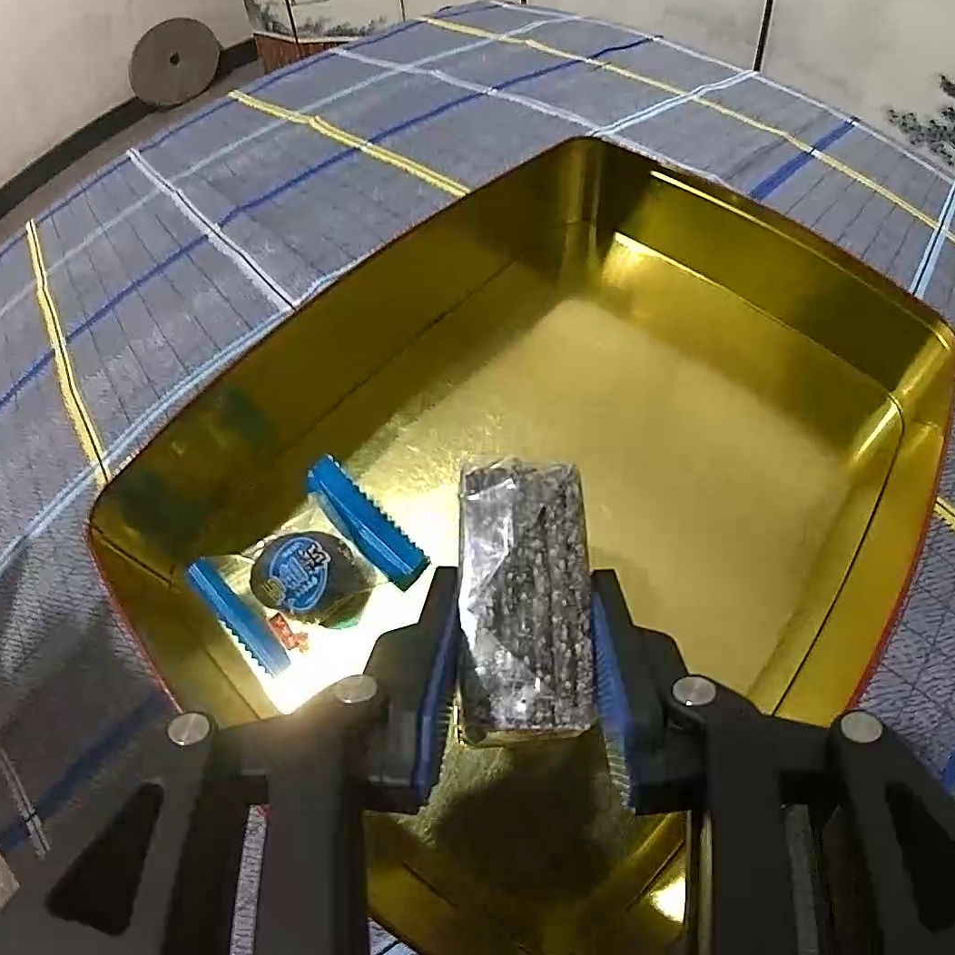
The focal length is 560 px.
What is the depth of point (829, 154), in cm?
31.1
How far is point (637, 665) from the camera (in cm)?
8.4
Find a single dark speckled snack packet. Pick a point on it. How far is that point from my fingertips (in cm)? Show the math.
Where the fingertips would meet: pixel (526, 590), depth ≈ 12.9 cm
Single dark speckled snack packet: pixel (525, 598), depth ≈ 10.5 cm
Forward = object depth - fingertip depth = 10.5 - 12.9 = -2.4 cm
Right of the fingertips ≈ -0.1 cm
Down from the fingertips ≈ -0.5 cm
Distance = √(forward² + right² + down²) = √((-2.4)² + (-0.1)² + (-0.5)²) = 2.5 cm
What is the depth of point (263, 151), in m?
0.31
